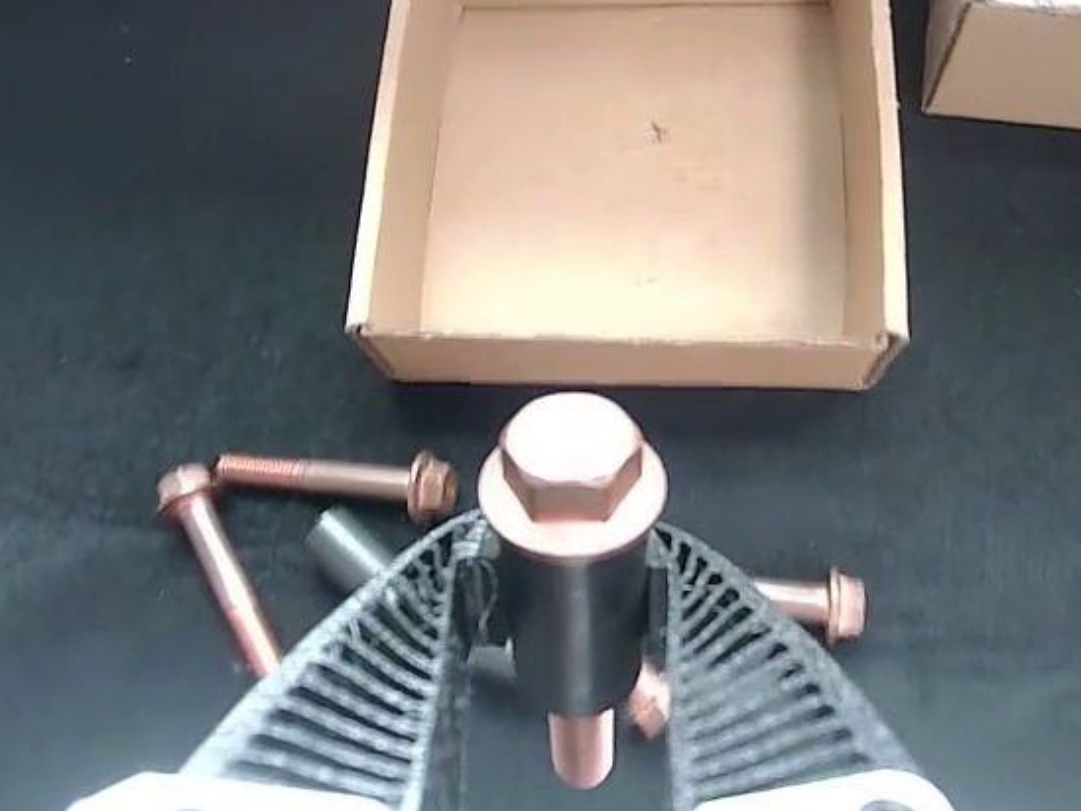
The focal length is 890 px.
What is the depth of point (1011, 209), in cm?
30.2
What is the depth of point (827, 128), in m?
0.31
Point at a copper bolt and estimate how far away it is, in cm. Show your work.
Pixel: (424, 485)
Edge pixels: (260, 486), (457, 486)
Span in pixels = 457 − 260 = 197 px
Real span ≈ 6.3 cm
Depth = focal length × real span ÷ span in pixels = 890 × 6.3 ÷ 197 = 28.5 cm
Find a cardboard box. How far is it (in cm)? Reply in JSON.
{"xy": [633, 180], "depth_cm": 31.3}
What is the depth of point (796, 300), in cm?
29.1
